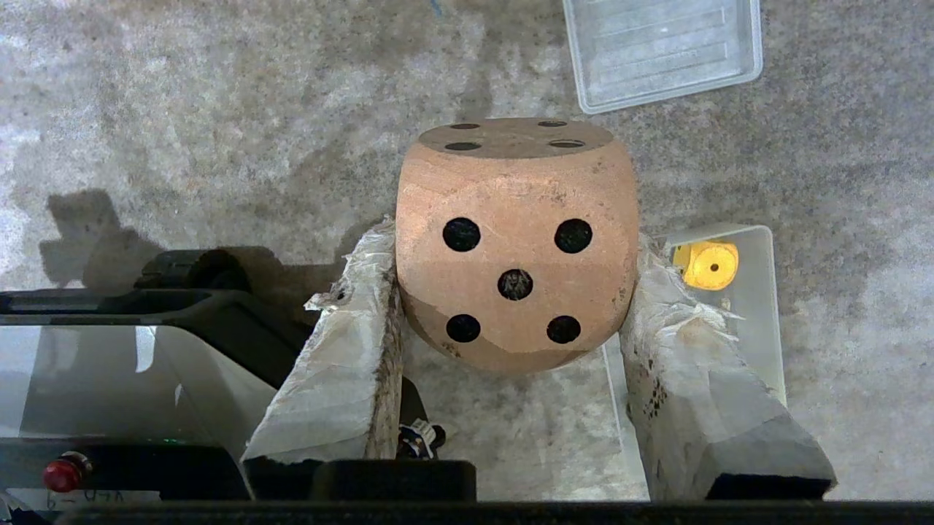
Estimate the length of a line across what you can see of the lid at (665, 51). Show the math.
Actual span ≈ 19.1 cm
Edge pixels: (571, 57), (762, 45)
Apparent span = sqrt((762 - 571)^2 + (57 - 45)^2) = 191 px
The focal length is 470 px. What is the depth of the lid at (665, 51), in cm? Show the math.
Depth = focal length * actual span / apparent span = 470 * 19.1 / 191 = 47.0 cm
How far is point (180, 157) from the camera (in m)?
0.545
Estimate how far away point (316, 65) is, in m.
0.509
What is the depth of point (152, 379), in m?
0.328
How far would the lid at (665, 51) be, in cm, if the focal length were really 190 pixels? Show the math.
Depth = focal length * actual span / apparent span = 190 * 19.1 / 191 = 19.0 cm
